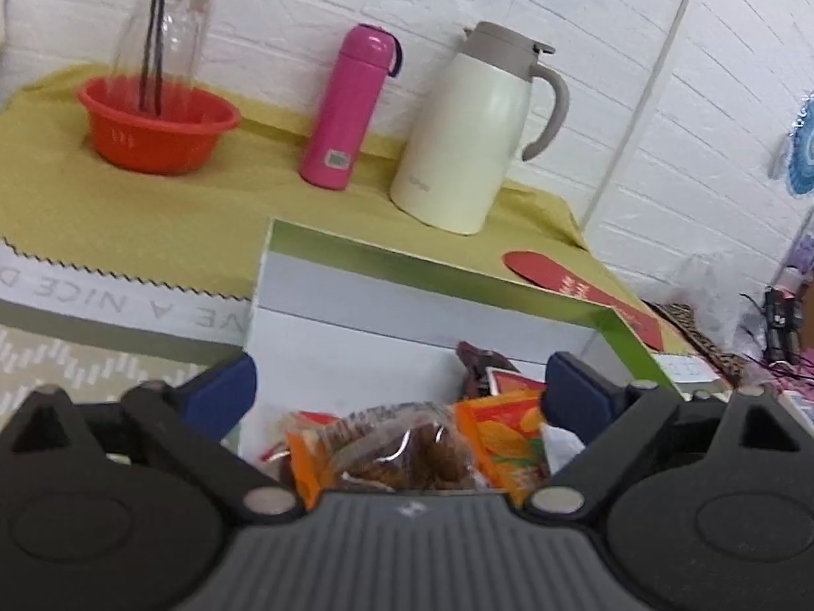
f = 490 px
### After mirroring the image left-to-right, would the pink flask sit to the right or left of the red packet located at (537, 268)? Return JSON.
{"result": "right"}

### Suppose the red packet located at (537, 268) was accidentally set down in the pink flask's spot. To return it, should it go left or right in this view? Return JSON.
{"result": "right"}

